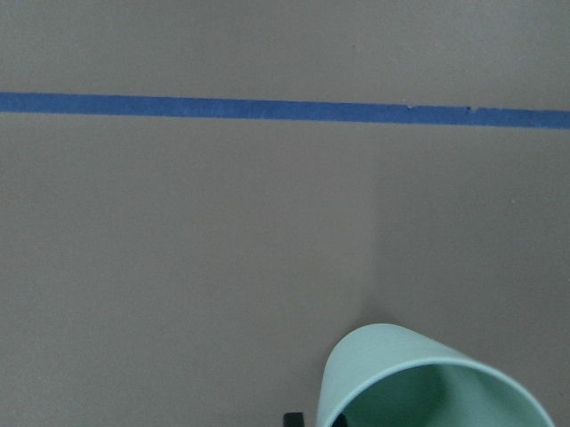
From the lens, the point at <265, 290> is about 205mm away.
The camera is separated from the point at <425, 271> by 208mm.
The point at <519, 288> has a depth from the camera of 210mm.
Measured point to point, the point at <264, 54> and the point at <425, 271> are 136mm apart.
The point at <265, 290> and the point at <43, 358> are 113mm apart.
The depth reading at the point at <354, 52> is 208mm.
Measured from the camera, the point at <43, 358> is 200mm away.
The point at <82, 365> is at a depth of 201mm.
